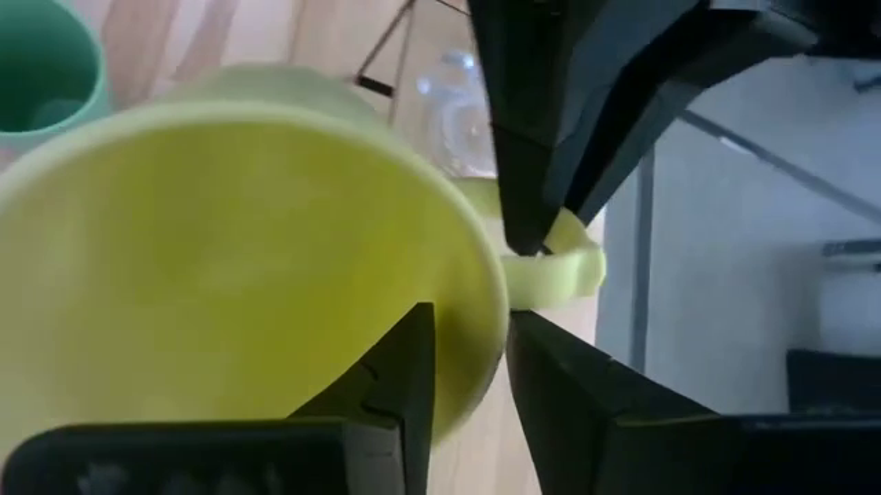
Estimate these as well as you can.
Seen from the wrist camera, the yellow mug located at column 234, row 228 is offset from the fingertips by 6.7cm left.
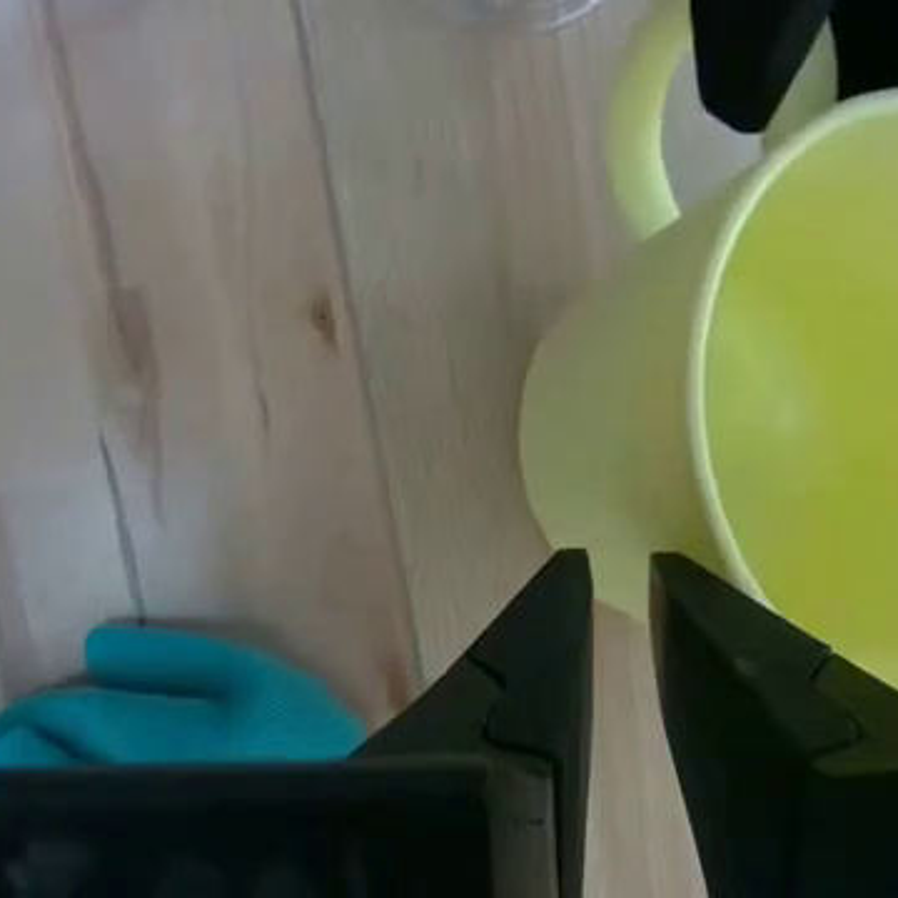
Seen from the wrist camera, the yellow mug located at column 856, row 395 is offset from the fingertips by 4.8cm right.
